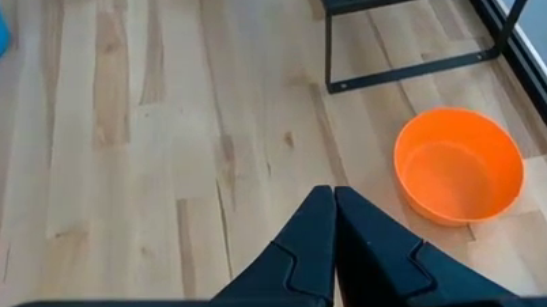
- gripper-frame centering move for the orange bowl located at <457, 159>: right: 0.153 m, then down: 0.130 m
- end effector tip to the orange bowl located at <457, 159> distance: 0.382 m
